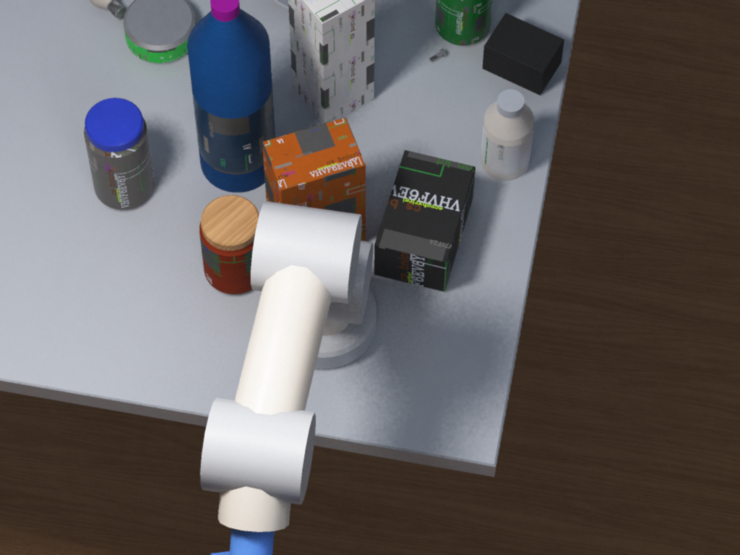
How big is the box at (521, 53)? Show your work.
Actual size ≈ 8.8 cm
Edges: (489, 38), (556, 69)
Size in pixels = sqrt((556 - 489)^2 + (69 - 38)^2) = 74 px
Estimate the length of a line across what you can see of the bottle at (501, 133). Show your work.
Actual size ≈ 5.6 cm
Edges: (482, 132), (532, 137)
Size in pixels = sqrt((532 - 482)^2 + (137 - 132)^2) = 50 px
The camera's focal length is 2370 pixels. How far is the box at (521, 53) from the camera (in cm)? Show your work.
Depth = focal length * actual size / size in pixels = 2370 * 8.8 / 74 = 281.8 cm
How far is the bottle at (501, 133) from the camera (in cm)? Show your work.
Depth = focal length * actual size / size in pixels = 2370 * 5.6 / 50 = 265.4 cm
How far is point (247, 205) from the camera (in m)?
2.572
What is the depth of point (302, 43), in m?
2.667
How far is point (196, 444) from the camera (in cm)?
341.0
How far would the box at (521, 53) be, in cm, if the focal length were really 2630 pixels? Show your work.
Depth = focal length * actual size / size in pixels = 2630 * 8.8 / 74 = 312.8 cm
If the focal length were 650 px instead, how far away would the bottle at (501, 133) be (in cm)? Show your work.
Depth = focal length * actual size / size in pixels = 650 * 5.6 / 50 = 72.8 cm
